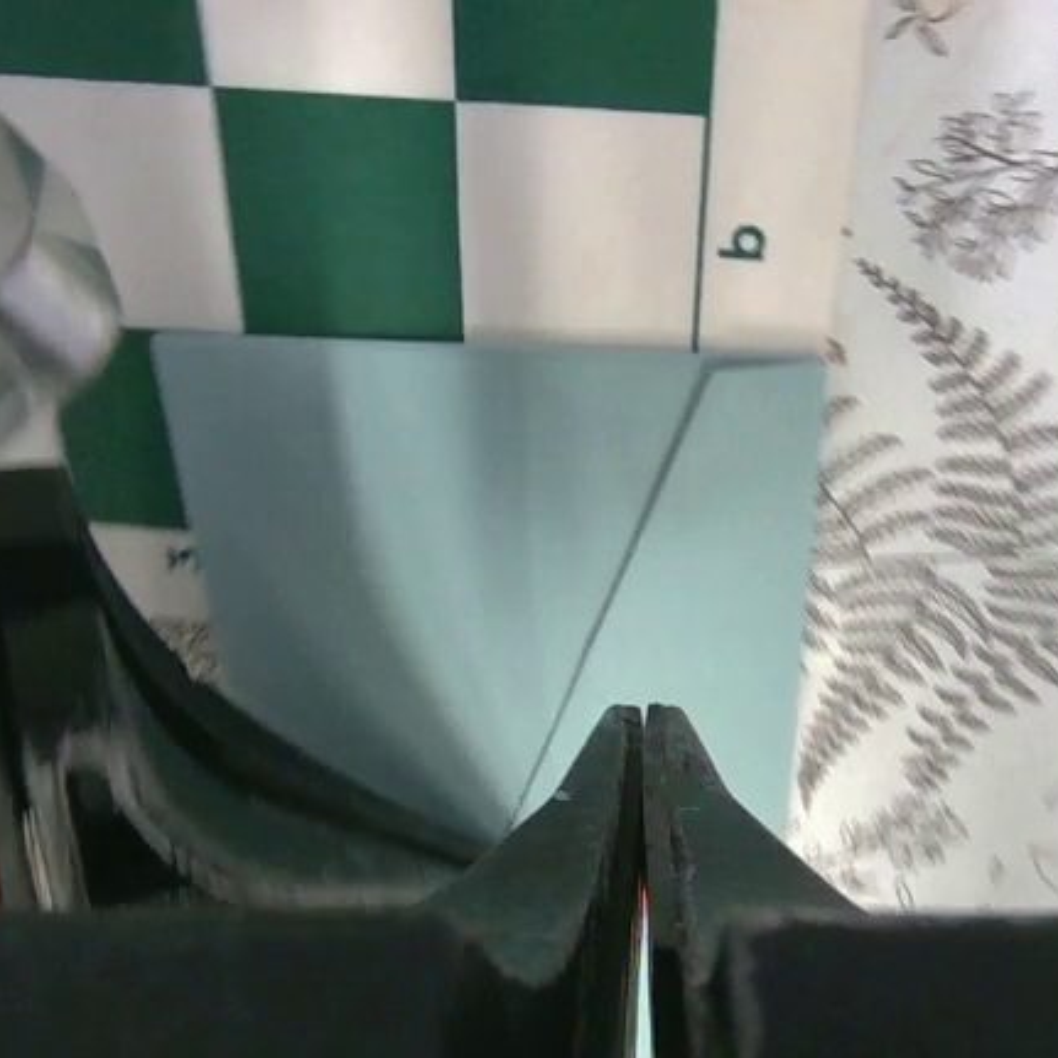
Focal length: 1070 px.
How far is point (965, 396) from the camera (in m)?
0.17
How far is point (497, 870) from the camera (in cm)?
8.8
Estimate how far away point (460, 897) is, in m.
0.08
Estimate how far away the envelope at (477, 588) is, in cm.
19.4
